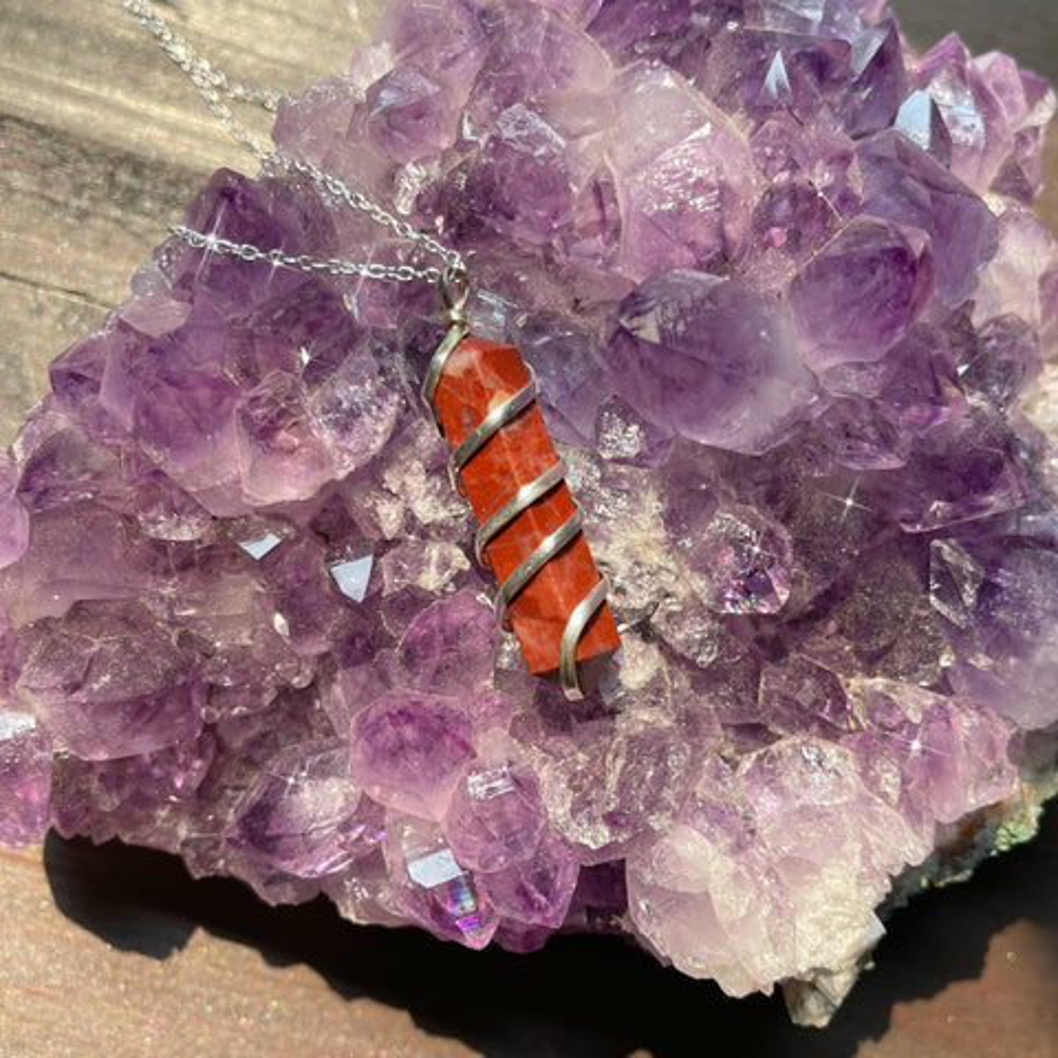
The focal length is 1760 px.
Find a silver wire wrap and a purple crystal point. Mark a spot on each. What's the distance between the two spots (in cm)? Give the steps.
Silver wire wrap: at (521, 499), depth ≈ 16.3 cm
Purple crystal point: at (708, 362), depth ≈ 16.2 cm
Difference in the image plane ≈ 2.1 cm
Depth difference = 16.3 - 16.2 = 0.1 cm
Distance = √(difference in the image plane² + depth difference²) = √(2.1² + 0.1²) = 2.1 cm
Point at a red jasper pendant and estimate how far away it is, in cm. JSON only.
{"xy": [521, 503], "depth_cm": 16.3}
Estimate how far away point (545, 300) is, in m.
0.179
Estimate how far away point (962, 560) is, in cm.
18.1
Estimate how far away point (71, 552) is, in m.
0.177
